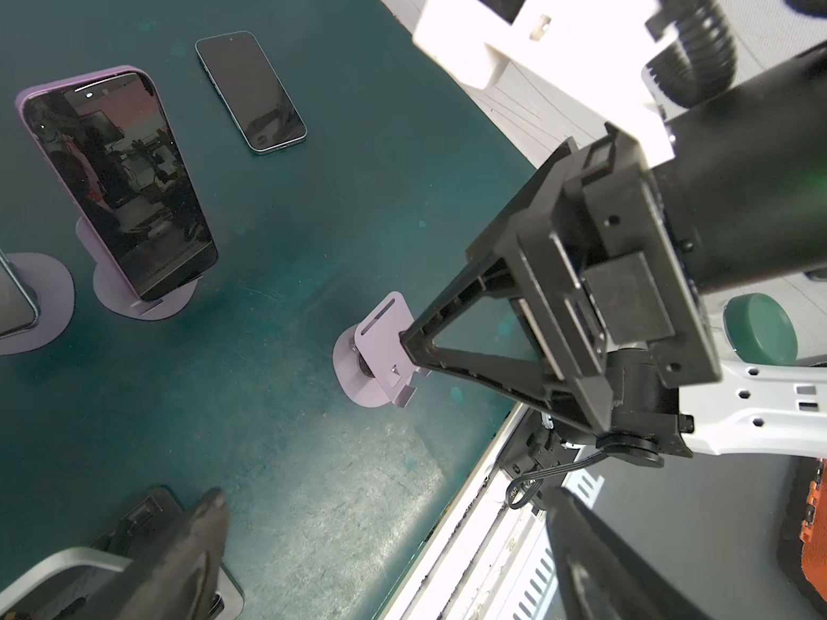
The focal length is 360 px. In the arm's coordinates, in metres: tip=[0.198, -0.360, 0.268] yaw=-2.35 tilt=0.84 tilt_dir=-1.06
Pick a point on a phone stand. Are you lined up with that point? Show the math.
Phone stand: at (41, 272)
Spot straight below the gripper: (298, 463)
Offset right in the picture ≈ -0.228 m
Offset up in the picture ≈ 0.148 m
Picture right, in the arm's axes = (cos(yaw), sin(yaw)) = (cos(-2.35), sin(-2.35)) = (-0.703, -0.711)
Picture up, in the arm's axes = (-sin(yaw), cos(yaw)) = (0.711, -0.703)
Move = offset right * picture right + offset up * picture up = -0.228 * (-0.703, -0.711) + 0.148 * (0.711, -0.703) = (0.266, 0.058) m
New position = tip + move = (0.198, -0.360) + (0.266, 0.058) = (0.464, -0.302) m
Distance to move = sqrt(0.266^2 + 0.058^2) = 0.272 m
Lined up (within 0.02 m)? 0.272 >= 0.02, so no
